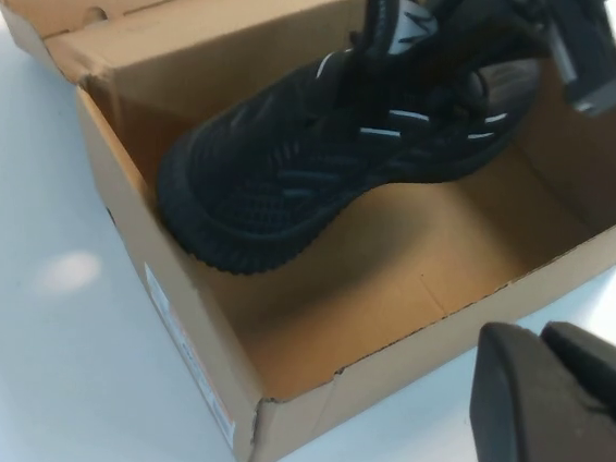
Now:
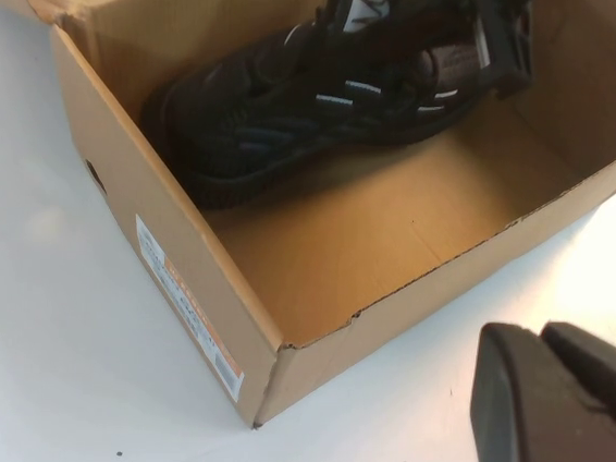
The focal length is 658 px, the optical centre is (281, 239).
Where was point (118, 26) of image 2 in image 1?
[139, 87]
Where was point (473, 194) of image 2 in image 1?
[484, 250]
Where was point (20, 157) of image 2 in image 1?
[48, 203]
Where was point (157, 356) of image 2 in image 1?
[163, 400]
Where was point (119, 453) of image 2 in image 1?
out of view
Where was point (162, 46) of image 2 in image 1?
[182, 104]
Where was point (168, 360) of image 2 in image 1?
[173, 403]
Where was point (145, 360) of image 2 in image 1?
[151, 402]
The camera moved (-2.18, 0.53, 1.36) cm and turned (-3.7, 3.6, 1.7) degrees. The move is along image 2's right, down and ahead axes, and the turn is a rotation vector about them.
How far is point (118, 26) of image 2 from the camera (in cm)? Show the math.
Match in image 1: (139, 87)
Lens distortion: small
Corrected for the turn = (139, 87) rotated by (3.7, -3.6, -1.7) degrees = (87, 44)
Shift in x = 87 - 118 = -31 px
Pixels from centre = 87 - 281 = -194 px
Depth = (focal length * move right - pixels from centre * move ahead) / shift = (658 * (-2.18) - (-194) * 1.36) / (-31) = (-1434.44 - (-263.84)) / (-31) = -1170.6 / (-31) = 37.8 cm
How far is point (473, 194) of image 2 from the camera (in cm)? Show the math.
Match in image 1: (484, 250)
Lens distortion: small
Corrected for the turn = (484, 250) rotated by (3.7, -3.6, -1.7) degrees = (439, 202)
Shift in x = 439 - 473 = -34 px
Pixels from centre = 439 - 281 = 158 px
Depth = (focal length * move right - pixels from centre * move ahead) / shift = (658 * (-2.18) - 158 * 1.36) / (-34) = (-1434.44 - 214.88) / (-34) = -1649.32 / (-34) = 48.5 cm
